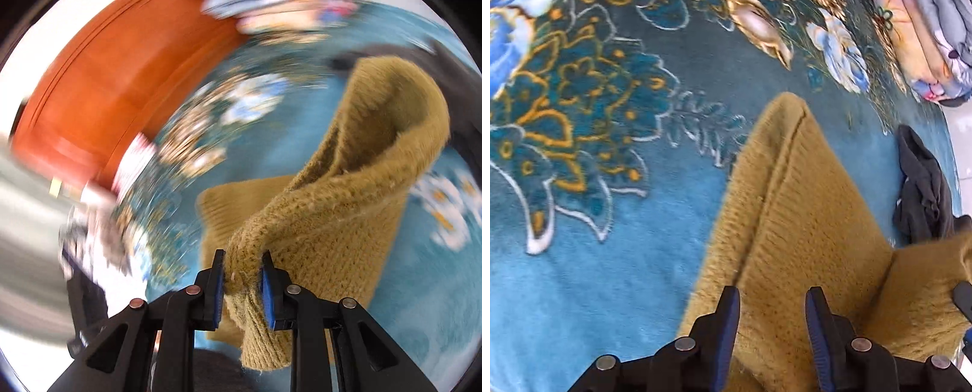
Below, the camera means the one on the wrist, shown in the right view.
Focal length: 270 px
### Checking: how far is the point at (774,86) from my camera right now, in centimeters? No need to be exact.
About 28 cm.

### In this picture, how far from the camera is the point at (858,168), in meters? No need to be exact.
About 0.36 m.

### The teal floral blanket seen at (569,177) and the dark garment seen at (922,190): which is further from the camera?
The dark garment.

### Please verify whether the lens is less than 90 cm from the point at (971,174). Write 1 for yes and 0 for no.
0

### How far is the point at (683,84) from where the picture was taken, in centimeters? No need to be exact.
About 21 cm.

